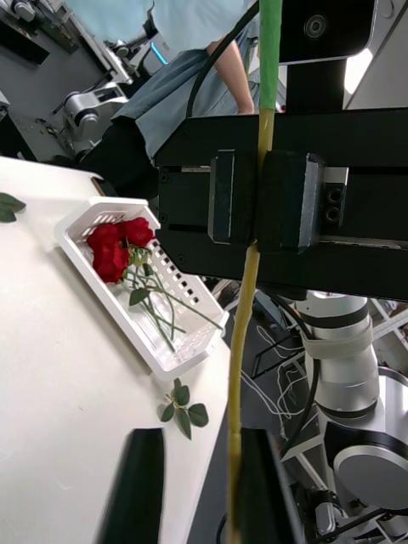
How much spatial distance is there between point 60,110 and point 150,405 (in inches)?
130.61

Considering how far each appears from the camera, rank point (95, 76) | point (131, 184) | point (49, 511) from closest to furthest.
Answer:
point (49, 511) → point (131, 184) → point (95, 76)

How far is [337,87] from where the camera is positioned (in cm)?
14.9

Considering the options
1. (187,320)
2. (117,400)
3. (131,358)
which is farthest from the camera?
(187,320)

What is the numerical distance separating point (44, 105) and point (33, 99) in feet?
0.395

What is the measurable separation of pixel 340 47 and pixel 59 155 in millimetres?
2392

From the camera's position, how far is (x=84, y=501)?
392 mm

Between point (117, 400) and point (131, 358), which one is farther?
point (131, 358)

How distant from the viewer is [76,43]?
184.86 inches

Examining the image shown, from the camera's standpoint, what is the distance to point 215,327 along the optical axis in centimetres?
75.1

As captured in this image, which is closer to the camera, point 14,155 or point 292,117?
point 292,117

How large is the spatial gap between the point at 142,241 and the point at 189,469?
453 millimetres

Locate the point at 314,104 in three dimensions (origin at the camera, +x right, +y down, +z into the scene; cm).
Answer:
(5.3, -7.9, 15.5)

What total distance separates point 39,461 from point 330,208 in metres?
0.422

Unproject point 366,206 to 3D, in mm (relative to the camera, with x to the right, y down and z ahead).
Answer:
(59, -24, 119)

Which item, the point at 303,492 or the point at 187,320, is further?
the point at 303,492

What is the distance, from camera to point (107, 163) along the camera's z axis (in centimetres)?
135.1

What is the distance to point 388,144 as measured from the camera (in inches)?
4.43

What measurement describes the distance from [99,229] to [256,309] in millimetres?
3728

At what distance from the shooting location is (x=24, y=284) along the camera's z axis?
1.699 feet

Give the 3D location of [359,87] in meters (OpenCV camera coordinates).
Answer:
(2.134, -2.499, 4.464)

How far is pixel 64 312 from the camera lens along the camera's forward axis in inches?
21.78

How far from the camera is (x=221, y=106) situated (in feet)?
4.163
